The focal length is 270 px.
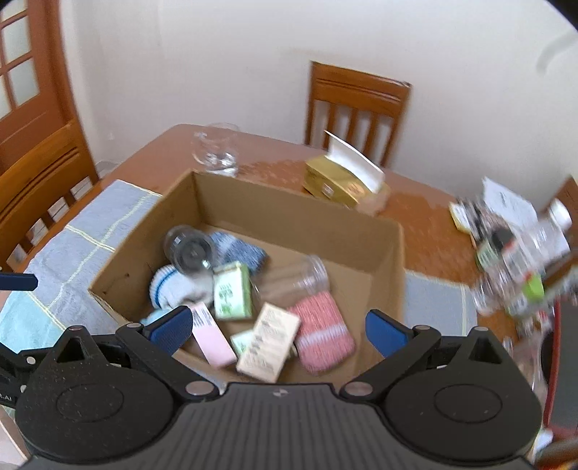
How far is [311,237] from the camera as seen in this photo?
0.363 m

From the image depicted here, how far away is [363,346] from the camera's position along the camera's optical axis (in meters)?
0.295

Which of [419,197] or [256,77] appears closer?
[419,197]

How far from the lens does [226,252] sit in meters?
0.335

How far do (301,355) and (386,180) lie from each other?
1.432 ft

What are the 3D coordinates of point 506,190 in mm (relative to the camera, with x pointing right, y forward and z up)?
(928, 789, 235)

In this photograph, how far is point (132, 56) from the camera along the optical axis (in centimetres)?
101.1

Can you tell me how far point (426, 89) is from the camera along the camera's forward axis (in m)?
0.775

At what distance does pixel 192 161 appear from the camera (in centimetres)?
54.8

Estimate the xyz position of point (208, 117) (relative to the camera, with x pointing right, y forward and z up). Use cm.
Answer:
(-35.5, 120.5, 65.4)

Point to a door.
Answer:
(22, 72)

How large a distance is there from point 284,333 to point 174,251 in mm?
145

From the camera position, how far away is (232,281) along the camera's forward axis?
0.302 metres

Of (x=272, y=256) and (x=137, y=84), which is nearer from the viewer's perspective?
(x=272, y=256)

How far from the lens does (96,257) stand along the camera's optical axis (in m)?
0.363

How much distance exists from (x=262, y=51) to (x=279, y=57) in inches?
3.07

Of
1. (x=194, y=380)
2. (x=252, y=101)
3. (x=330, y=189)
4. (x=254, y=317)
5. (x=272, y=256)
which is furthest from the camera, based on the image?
(x=252, y=101)

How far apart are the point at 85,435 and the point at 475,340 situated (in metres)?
0.111
